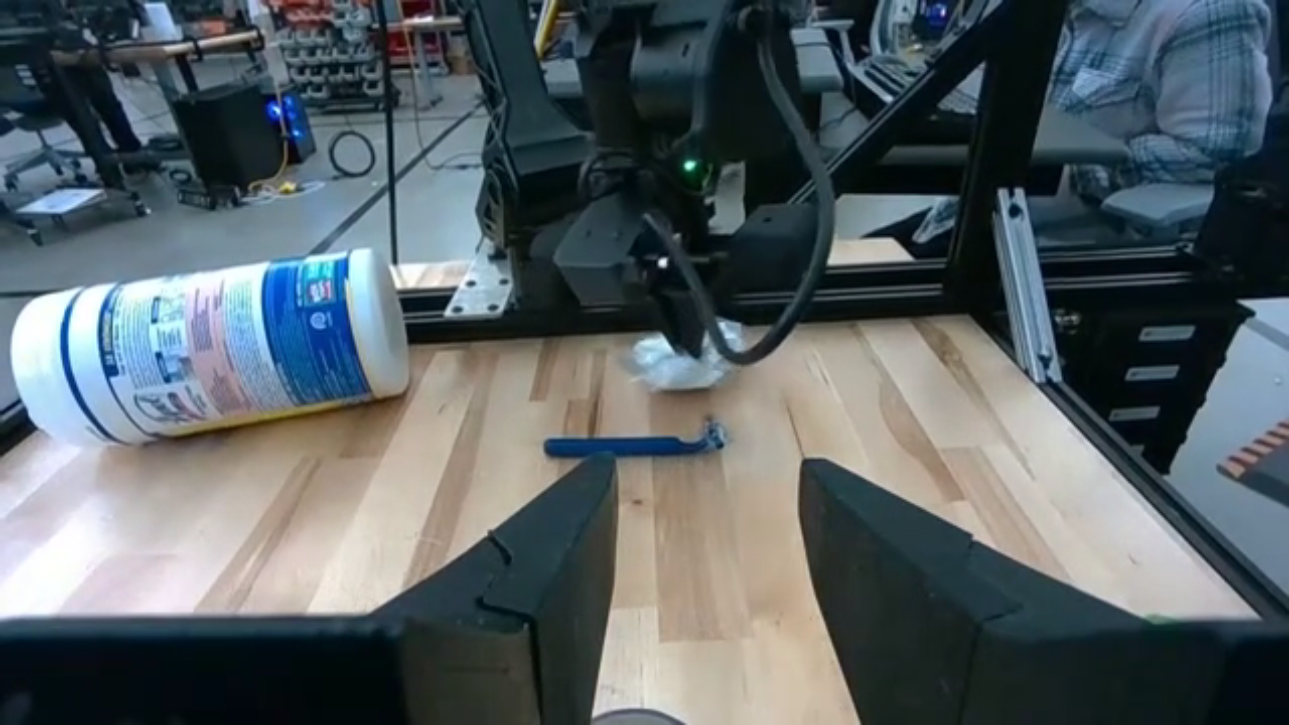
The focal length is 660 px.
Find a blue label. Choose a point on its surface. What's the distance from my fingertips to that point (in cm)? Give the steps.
Where the fingertips would meet: at (710, 482), depth: about 11.0 cm
Blue label: at (307, 291), depth: about 41.8 cm
Forward = object depth - fingertip depth = 41.8 - 11.0 = 30.8 cm
Right of the fingertips: about -23.1 cm
Down from the fingertips: about -6.9 cm
Distance = sqrt(forward^2 + right^2 + down^2) = sqrt(30.8^2 + (-23.1)^2 + (-6.9)^2) = 39.1 cm
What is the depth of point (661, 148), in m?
0.36
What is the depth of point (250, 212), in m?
3.51
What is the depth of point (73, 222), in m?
3.32
